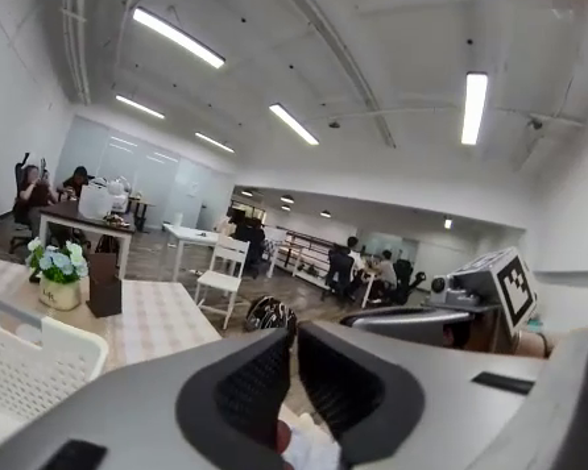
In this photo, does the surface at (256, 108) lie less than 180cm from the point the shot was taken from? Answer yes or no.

No.

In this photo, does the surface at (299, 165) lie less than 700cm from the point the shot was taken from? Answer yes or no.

Yes.

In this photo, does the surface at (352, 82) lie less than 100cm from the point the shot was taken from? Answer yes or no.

No.

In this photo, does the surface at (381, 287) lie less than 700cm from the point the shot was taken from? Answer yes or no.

Yes.

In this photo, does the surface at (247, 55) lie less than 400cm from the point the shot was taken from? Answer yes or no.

Yes.

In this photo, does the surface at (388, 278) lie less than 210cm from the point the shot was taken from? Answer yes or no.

No.

